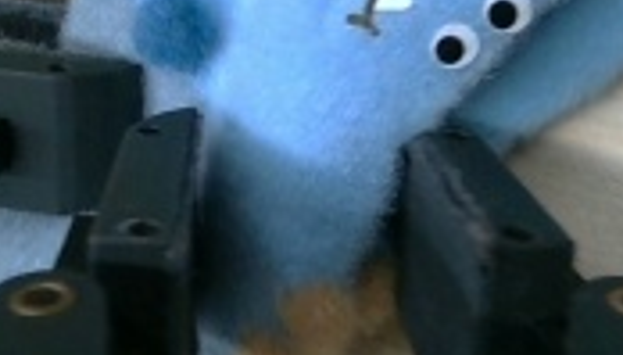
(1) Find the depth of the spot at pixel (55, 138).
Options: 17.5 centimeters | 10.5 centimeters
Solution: 10.5 centimeters
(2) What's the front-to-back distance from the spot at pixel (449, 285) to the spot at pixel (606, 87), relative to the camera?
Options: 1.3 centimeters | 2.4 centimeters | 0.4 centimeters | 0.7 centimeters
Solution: 2.4 centimeters
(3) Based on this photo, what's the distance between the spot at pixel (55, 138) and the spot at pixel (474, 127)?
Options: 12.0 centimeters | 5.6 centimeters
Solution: 5.6 centimeters
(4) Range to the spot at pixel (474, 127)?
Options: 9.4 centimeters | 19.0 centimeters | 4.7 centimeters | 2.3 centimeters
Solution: 9.4 centimeters
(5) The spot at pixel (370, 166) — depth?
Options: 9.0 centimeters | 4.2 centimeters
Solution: 9.0 centimeters
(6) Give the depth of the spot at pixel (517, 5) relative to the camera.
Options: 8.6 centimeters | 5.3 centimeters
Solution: 8.6 centimeters
